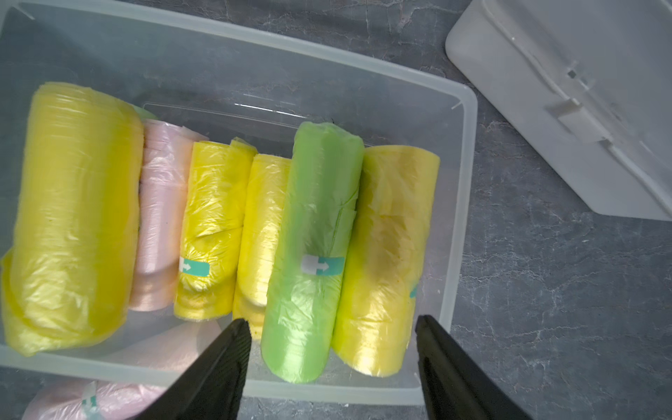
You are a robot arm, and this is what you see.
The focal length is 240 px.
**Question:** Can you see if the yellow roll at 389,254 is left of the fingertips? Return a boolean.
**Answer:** False

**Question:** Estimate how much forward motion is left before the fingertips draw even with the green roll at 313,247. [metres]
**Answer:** 0.050 metres

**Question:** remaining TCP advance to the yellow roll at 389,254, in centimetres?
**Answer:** 5.3 centimetres

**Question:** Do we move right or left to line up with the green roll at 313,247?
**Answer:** Left

